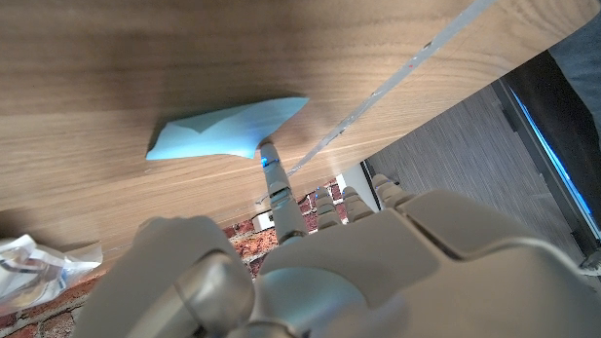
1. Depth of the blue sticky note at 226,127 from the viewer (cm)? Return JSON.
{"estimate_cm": 12.9}
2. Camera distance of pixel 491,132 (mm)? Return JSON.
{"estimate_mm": 1184}
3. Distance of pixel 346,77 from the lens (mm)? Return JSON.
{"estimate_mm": 137}
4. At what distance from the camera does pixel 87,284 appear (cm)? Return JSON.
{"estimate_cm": 49.4}
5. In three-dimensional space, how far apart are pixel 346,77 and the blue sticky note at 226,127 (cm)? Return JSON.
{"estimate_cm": 7.9}
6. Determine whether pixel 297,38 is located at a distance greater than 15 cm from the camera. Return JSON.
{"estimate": false}
